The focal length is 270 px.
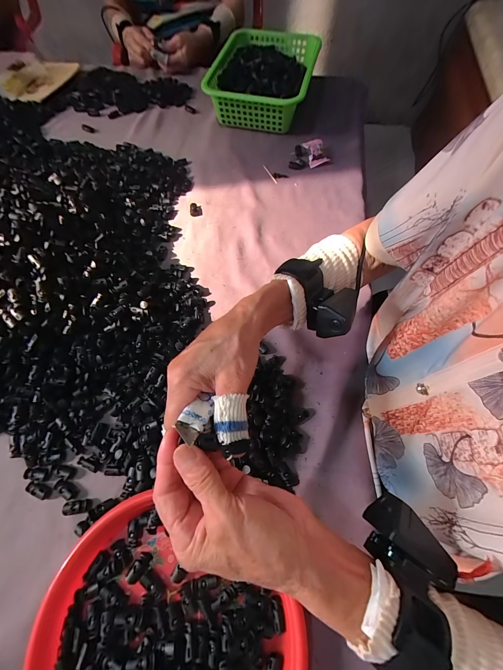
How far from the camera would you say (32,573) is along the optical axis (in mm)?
304

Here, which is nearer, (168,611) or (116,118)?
(168,611)

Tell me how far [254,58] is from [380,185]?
3.375 feet

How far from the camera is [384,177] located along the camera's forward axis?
1.417m

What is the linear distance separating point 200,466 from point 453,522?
0.730 feet

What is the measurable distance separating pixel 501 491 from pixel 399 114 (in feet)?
5.865

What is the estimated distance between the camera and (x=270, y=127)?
0.624m

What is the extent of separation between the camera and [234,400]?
19.8cm

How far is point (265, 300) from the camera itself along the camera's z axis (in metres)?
0.236

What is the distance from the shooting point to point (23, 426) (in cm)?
35.1

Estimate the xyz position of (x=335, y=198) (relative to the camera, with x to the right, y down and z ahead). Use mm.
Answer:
(169, -275, 548)

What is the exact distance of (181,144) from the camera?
0.616m

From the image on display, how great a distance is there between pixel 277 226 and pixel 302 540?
0.478 m

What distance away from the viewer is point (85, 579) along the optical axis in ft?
0.957

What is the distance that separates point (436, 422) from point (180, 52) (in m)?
1.010

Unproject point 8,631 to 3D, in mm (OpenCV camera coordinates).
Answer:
(-253, 309, 280)

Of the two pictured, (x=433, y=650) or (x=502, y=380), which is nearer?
(x=433, y=650)

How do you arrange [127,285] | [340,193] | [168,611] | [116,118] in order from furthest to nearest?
[116,118], [340,193], [127,285], [168,611]

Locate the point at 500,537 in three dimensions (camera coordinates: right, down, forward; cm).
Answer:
(17.6, 14.3, 18.9)

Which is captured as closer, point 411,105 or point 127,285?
point 127,285

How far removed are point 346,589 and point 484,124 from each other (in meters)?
0.330

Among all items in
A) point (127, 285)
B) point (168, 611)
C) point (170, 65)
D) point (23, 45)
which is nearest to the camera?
point (168, 611)

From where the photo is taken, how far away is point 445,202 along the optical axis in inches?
8.92
